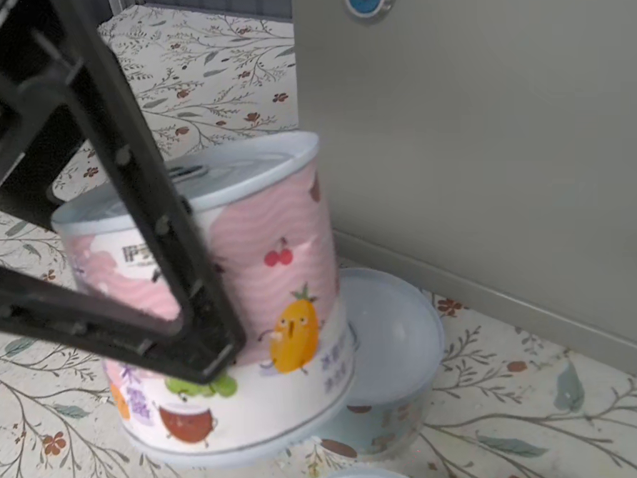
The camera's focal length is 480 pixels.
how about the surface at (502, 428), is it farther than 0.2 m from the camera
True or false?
true

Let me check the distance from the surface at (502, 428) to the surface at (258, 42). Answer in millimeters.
490 mm or so.

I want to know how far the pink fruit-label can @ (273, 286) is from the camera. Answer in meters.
About 0.112 m.

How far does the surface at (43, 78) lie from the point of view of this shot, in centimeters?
Roughly 7.4 cm.

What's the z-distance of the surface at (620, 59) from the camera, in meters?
0.226 m, roughly.

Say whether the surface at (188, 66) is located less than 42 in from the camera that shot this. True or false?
true

